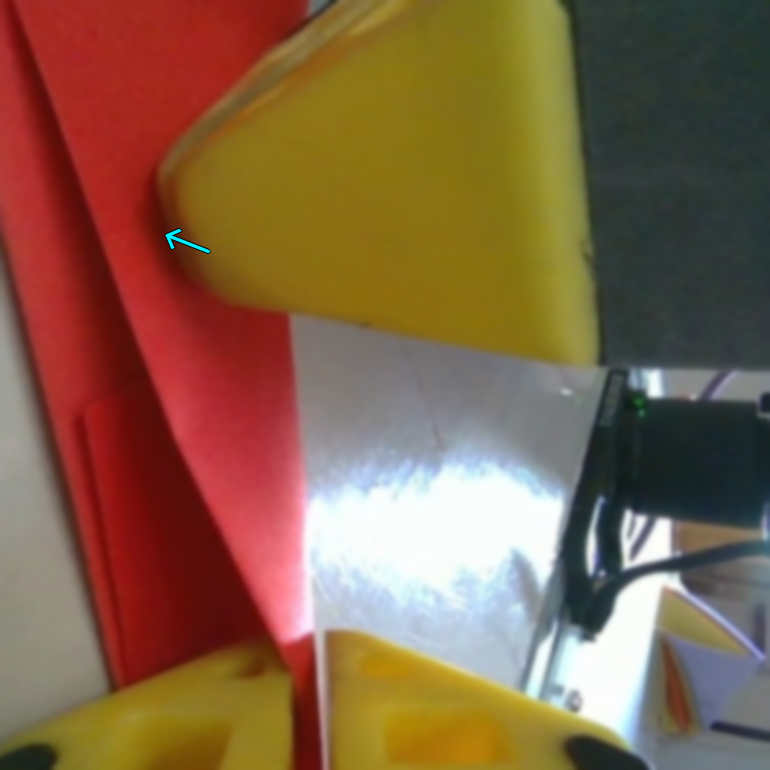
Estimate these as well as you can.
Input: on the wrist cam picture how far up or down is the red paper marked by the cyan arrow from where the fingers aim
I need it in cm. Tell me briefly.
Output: Estimate: 5.4 centimeters up.
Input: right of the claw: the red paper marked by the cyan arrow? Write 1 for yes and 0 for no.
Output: 0
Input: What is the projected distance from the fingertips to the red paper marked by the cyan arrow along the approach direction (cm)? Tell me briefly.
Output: Close to 0.9 centimeters.
